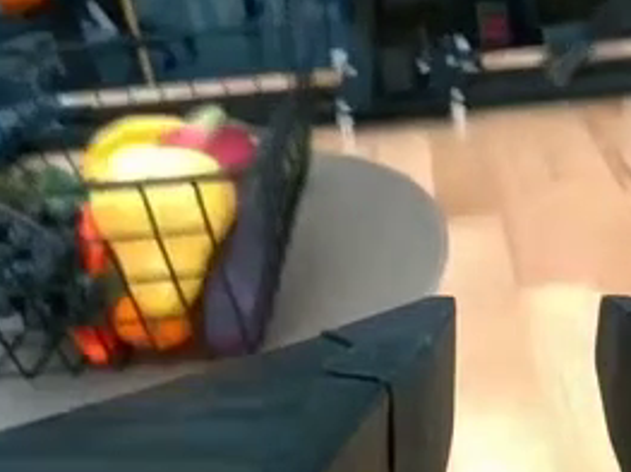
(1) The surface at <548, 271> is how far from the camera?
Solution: 20.5 in
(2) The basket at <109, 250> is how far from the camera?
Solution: 17.9 in
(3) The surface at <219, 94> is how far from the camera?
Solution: 33.1 in
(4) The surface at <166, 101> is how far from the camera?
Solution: 33.0 in
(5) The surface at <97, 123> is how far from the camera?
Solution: 33.0 in
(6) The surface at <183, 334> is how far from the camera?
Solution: 19.2 in
